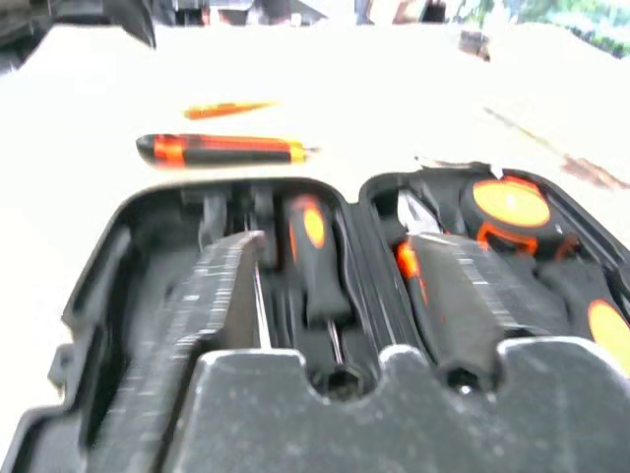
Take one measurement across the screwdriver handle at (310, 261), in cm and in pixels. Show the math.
True span ≈ 2.3 cm
Endpoints: (296, 265), (336, 256)
Apparent span = √((336 - 296)² + (265 - 256)²) = 41 px
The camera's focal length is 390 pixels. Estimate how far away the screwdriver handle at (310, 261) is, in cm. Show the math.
Distance from the camera = focal length × true span / apparent span = 390 × 2.3 / 41 = 21.9 cm
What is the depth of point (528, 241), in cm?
22.0
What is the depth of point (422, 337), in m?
0.176
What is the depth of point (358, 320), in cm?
18.9
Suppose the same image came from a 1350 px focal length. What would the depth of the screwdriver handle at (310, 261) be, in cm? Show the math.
Distance from the camera = focal length × true span / apparent span = 1350 × 2.3 / 41 = 75.7 cm
